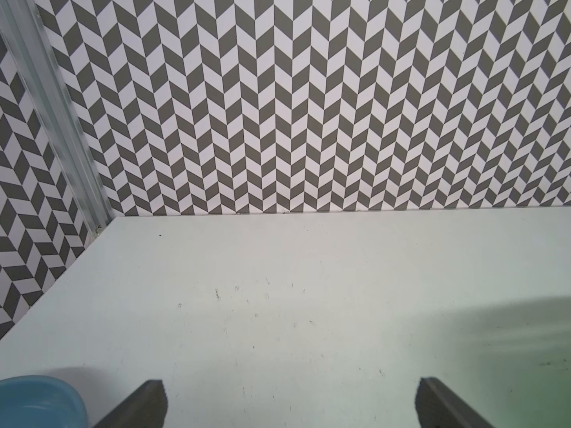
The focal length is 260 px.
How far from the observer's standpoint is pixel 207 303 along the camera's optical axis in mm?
295

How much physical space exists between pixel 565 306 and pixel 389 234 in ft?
0.660

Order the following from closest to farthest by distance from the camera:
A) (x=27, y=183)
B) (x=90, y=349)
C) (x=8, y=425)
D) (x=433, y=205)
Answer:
1. (x=8, y=425)
2. (x=90, y=349)
3. (x=27, y=183)
4. (x=433, y=205)

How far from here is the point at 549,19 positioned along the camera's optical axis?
0.416m

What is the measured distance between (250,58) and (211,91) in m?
0.074

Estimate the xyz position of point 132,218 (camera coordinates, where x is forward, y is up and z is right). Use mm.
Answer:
(441, -8, -267)

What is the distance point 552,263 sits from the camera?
1.235 feet

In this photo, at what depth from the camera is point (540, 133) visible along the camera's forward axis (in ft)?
1.632

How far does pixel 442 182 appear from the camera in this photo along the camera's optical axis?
52.8cm

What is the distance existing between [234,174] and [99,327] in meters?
0.300

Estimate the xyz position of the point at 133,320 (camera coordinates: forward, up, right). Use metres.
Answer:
(0.273, -0.110, -0.167)

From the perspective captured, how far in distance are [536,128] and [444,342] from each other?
44.3cm

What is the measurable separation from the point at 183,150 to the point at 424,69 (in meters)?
0.403

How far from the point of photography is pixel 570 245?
41.5cm

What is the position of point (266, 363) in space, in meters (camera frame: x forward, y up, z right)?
(0.237, -0.130, -0.018)

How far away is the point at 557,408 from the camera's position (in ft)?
0.707

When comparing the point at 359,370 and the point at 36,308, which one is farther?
the point at 36,308

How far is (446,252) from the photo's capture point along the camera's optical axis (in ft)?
1.286

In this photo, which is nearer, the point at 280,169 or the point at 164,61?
the point at 164,61

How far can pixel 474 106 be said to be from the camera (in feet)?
1.531

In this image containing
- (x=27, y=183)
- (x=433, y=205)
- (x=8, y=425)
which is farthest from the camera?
(x=433, y=205)

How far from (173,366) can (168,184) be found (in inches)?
12.67

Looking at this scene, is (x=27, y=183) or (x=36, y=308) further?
(x=27, y=183)
